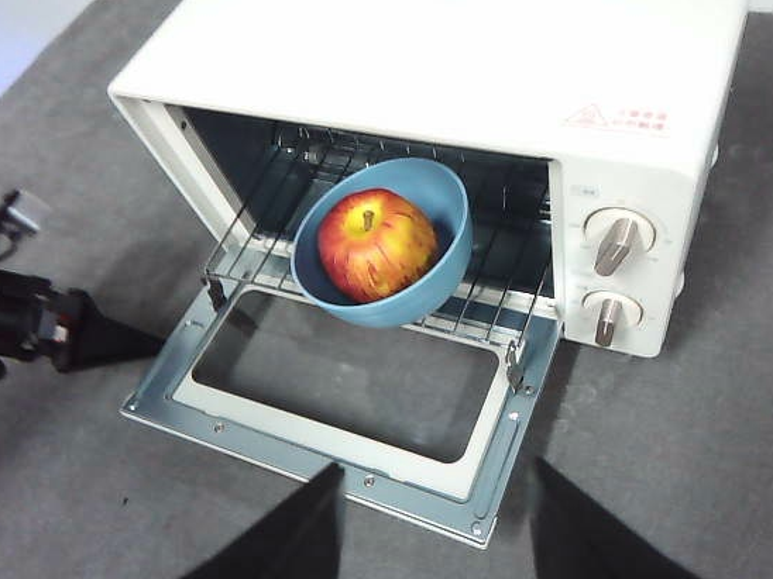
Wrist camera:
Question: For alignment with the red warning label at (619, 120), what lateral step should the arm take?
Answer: right: 8.9cm

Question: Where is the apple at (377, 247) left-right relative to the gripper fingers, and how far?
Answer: left: 3.4cm

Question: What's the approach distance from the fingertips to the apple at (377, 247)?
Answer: 27.4cm

